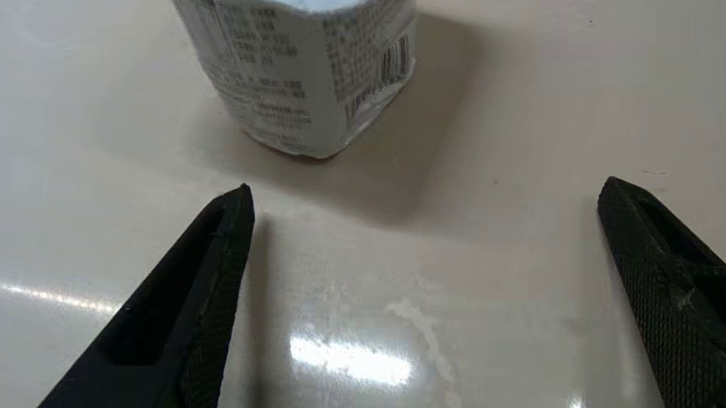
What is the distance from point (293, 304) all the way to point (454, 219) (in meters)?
0.044

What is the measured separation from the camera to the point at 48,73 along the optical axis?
16.7 cm

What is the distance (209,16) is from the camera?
0.341ft

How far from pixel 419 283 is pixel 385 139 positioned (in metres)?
0.041

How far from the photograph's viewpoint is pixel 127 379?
0.237 ft

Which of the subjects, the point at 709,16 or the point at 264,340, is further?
the point at 709,16

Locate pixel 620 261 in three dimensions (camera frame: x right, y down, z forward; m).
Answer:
(0.057, 0.013, 0.116)

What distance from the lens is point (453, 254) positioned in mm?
127

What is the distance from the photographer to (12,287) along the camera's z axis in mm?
136

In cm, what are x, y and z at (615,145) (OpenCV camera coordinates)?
(6.4, -1.5, 13.5)

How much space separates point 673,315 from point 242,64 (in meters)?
0.095

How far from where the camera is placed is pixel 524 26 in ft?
0.508

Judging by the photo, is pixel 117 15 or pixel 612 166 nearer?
pixel 612 166

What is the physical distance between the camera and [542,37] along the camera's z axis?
0.499 ft

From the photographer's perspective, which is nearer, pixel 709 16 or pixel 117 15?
pixel 709 16

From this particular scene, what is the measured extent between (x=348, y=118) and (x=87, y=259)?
75 mm

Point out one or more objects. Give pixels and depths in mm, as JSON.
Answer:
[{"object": "cup", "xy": [304, 55], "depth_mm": 106}]

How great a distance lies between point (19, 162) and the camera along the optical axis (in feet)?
0.503
